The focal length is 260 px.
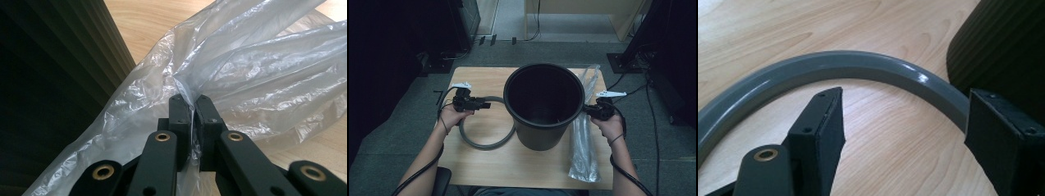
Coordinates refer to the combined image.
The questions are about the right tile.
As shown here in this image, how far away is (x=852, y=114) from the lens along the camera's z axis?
0.205 m

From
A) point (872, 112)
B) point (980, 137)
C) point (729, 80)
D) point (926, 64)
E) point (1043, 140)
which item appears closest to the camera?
point (1043, 140)

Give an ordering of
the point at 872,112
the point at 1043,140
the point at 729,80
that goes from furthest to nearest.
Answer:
1. the point at 872,112
2. the point at 729,80
3. the point at 1043,140

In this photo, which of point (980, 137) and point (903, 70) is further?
point (903, 70)

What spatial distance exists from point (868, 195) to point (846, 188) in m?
0.016

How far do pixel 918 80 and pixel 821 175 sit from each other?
0.532 ft

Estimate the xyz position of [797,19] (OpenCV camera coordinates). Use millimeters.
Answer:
(-67, -71, 234)

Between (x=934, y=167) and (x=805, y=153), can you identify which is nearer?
(x=805, y=153)

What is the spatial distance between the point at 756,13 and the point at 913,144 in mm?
172

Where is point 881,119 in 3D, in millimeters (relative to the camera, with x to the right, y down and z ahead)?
(8, 17, 211)

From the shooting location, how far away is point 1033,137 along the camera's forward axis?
0.219ft

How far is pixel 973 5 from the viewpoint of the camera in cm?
35.6

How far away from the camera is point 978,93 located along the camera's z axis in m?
0.093

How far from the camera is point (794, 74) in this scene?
7.37 inches

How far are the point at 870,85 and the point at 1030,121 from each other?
15.9cm

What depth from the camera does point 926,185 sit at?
0.640ft

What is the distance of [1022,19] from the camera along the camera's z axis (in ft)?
0.593

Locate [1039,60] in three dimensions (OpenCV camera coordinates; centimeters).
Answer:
(11.8, -2.7, 17.4)

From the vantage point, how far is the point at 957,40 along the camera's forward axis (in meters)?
0.263

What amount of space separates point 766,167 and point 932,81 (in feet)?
0.595

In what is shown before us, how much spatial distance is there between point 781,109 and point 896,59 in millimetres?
100

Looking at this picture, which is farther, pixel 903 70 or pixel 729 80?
pixel 903 70

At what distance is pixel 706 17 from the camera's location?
8.08 inches
